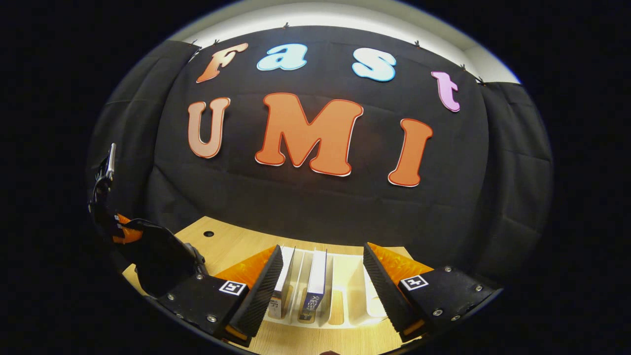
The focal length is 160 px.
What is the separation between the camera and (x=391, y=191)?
56.1cm

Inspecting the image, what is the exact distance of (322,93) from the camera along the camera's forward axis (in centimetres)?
46.7

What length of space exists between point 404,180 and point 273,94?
613 millimetres

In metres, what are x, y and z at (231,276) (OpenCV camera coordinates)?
(-0.060, 0.076, 0.080)

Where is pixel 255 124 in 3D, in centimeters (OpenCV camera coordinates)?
(-22.4, -23.6, 50.8)

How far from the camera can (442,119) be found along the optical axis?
1.479 ft

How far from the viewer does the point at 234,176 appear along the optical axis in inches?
23.12

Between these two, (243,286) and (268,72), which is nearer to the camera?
(243,286)

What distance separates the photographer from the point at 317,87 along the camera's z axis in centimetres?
46.1

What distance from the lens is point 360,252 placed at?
0.621 meters

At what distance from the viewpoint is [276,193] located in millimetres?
599

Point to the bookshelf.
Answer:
(345, 300)

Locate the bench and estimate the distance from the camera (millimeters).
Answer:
(237, 246), 551 millimeters

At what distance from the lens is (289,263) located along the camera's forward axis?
28.3 cm

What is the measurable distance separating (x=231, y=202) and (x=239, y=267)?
2.089 ft

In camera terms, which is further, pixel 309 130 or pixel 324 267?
pixel 309 130

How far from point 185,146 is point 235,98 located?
1.207ft

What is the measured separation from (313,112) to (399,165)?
377 millimetres

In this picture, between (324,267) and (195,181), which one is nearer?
(324,267)

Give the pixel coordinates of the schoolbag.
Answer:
(157, 261)
